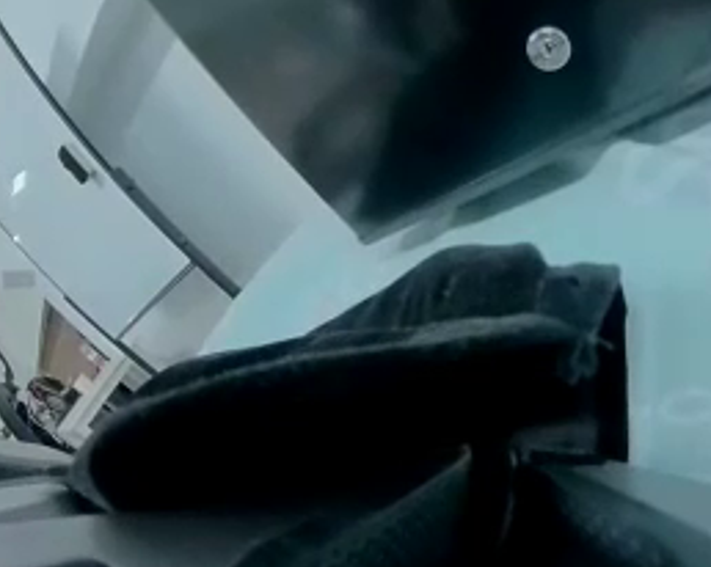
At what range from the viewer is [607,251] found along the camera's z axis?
154mm

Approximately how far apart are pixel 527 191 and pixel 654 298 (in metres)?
0.141

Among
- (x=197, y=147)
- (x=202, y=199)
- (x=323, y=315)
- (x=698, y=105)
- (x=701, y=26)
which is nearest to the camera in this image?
(x=701, y=26)

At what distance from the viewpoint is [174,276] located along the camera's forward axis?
1.268 meters

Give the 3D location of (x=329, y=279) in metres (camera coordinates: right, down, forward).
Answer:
(-0.028, -0.004, 0.449)

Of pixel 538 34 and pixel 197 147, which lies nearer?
pixel 538 34

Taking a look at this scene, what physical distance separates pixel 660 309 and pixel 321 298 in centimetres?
33.5

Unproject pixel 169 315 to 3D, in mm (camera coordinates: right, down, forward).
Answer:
(-871, 152, 2002)

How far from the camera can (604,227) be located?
0.167m

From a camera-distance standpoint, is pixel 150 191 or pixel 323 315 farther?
pixel 150 191

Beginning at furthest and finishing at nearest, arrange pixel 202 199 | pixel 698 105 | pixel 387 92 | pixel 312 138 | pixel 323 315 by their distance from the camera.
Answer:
pixel 202 199, pixel 323 315, pixel 312 138, pixel 387 92, pixel 698 105

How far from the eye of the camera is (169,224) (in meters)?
1.108

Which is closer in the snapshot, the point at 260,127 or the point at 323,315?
the point at 260,127

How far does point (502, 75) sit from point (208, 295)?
172.0 centimetres

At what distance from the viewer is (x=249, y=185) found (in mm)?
1322

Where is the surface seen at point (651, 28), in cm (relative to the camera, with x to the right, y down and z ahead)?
(12.6, -11.7, 13.2)

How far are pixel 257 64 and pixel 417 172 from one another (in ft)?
0.408

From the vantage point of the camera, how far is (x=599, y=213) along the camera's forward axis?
176mm

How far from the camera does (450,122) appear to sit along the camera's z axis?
0.218 meters

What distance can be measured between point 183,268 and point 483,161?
1.135 m

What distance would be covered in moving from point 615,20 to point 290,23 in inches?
6.97

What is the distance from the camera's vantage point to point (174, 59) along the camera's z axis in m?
1.103

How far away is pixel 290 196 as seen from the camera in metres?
1.275
